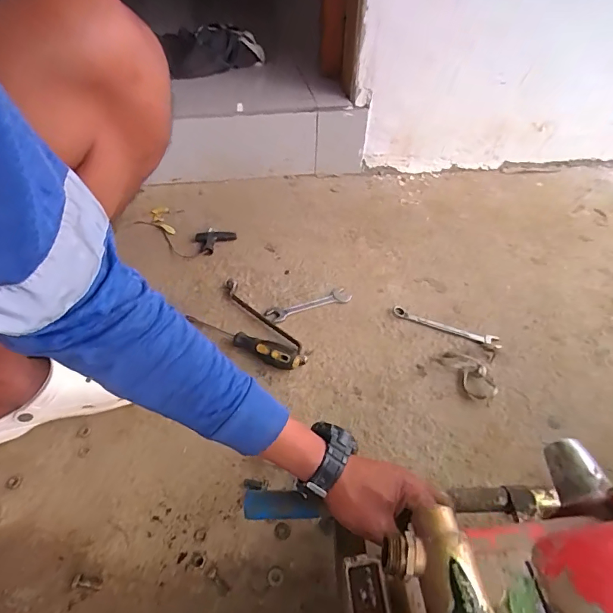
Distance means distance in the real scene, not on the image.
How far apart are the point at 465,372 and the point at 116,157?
1.794 ft

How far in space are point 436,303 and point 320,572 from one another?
0.474m

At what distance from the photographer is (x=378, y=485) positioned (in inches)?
15.25

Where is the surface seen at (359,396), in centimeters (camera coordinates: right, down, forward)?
(7.8, 13.3, 61.1)

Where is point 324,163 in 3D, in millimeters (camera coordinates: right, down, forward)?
(43, -351, 1017)

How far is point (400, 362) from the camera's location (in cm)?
65.6

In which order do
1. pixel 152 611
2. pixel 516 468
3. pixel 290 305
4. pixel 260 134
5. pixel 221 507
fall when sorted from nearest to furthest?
pixel 152 611 < pixel 221 507 < pixel 516 468 < pixel 290 305 < pixel 260 134

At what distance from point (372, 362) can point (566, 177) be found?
90.7 centimetres

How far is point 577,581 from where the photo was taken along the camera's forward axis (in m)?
0.263

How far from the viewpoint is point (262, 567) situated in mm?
460

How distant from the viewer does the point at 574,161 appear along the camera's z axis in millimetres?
1190

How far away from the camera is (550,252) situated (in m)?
0.882

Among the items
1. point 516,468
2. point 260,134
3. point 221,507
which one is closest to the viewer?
point 221,507

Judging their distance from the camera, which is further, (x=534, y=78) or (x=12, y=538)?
(x=534, y=78)

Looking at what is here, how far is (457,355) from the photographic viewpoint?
65.6cm

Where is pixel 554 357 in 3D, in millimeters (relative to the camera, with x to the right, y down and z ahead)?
(415, 86, 694)

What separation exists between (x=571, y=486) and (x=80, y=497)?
0.518m

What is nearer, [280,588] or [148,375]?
[148,375]

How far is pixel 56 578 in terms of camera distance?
17.50 inches

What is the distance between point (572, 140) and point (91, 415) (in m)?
1.359

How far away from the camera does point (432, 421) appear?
592mm

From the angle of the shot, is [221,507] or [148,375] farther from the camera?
[221,507]

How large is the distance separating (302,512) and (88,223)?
1.118ft
